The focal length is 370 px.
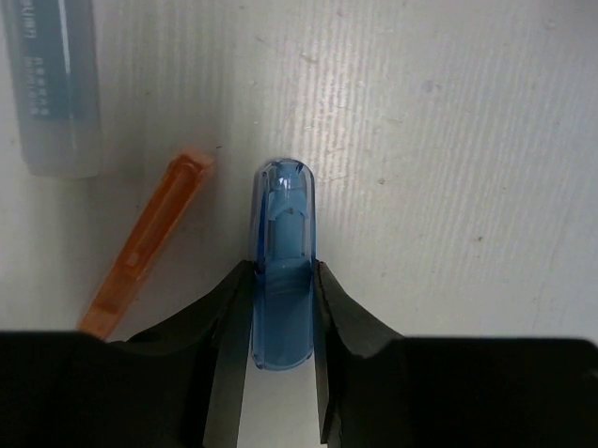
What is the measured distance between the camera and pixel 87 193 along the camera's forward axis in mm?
136

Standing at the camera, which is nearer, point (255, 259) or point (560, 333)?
point (255, 259)

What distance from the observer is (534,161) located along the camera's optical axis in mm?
158

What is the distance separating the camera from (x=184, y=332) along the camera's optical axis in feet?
0.253

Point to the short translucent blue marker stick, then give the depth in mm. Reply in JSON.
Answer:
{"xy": [282, 214], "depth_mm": 138}

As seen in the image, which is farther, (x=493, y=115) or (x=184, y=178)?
(x=493, y=115)

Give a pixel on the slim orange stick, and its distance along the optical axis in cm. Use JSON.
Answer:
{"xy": [149, 246], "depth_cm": 12.8}

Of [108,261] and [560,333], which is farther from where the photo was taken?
[560,333]

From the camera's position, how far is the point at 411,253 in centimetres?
16.0

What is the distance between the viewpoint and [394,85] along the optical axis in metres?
0.142

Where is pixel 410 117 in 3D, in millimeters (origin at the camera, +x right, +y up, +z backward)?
(44, 42, -146)

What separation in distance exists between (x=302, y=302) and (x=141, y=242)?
0.206ft

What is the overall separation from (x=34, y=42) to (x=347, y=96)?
0.337 ft

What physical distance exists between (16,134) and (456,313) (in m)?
0.192

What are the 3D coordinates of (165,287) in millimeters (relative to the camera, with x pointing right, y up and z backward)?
(-54, -26, -149)

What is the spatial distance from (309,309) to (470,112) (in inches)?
4.03

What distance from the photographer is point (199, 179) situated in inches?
5.12

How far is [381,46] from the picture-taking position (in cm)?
13.8

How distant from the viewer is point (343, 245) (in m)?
0.155
